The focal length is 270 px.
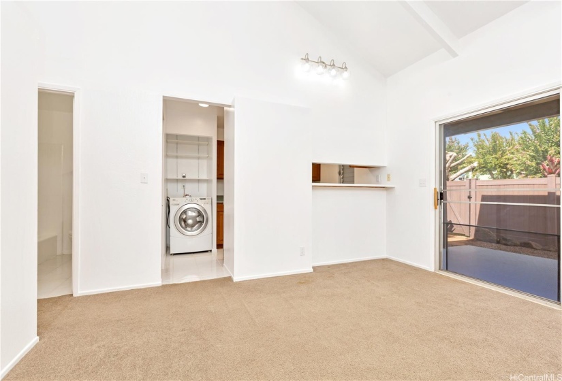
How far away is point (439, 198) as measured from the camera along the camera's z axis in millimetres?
3582

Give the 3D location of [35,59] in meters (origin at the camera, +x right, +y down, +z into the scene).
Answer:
(-1.66, -0.88, 1.82)

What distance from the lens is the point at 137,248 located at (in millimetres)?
2910

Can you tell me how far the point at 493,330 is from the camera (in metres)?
2.01

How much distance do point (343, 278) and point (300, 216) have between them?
913mm

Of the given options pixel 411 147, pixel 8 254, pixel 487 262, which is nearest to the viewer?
pixel 8 254

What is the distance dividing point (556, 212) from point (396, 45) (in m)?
2.70

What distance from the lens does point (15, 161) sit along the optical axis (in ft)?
5.32

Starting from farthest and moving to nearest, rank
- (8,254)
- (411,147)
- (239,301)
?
(411,147) → (239,301) → (8,254)

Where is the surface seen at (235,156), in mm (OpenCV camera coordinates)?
(-532, -401, 3152)

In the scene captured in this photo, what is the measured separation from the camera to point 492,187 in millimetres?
2977

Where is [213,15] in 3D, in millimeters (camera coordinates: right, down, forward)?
(-831, -2162, 3334)

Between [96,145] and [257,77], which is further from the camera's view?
[257,77]

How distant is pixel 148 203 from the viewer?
9.68ft

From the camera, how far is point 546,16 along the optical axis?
2.51 m

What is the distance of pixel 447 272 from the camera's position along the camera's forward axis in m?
3.49

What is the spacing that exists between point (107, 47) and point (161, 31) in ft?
1.97

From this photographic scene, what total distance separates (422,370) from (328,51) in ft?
12.8

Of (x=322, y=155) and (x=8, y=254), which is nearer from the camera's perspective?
(x=8, y=254)

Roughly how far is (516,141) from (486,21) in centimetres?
137

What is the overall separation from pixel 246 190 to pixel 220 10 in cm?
227

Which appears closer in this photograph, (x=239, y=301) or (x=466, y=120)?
(x=239, y=301)

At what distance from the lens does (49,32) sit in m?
2.69
